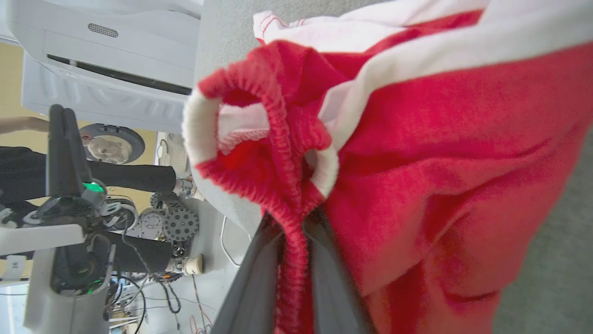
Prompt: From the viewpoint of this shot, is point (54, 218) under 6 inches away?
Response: no

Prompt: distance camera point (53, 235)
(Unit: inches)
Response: 7.6 inches

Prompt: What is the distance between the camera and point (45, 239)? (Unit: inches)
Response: 7.4 inches

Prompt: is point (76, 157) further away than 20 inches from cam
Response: no

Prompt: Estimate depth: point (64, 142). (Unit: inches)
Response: 8.4 inches

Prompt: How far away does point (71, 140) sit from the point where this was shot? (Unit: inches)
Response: 8.6 inches

